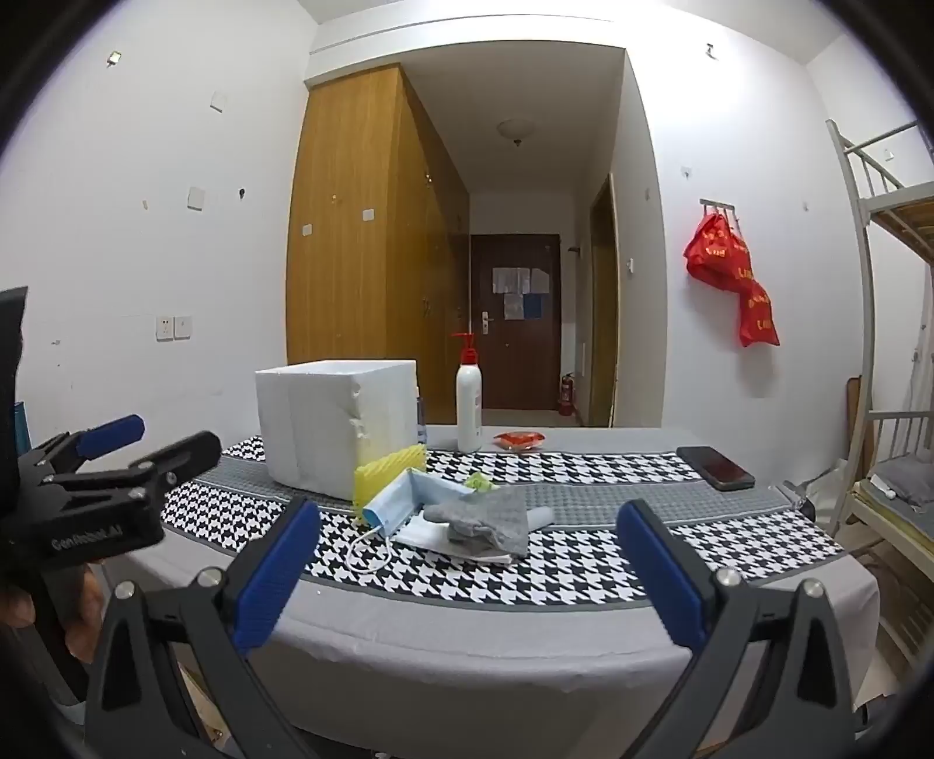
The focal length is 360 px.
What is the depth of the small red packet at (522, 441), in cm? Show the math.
Real span ≈ 8.7 cm
Edge pixels: (494, 441), (542, 441)
Span in pixels = 542 − 494 = 48 px
Depth = focal length × real span / span in pixels = 360 × 8.7 / 48 = 65.2 cm
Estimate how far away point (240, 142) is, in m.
1.092
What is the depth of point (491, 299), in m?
4.037
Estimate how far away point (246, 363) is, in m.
1.429
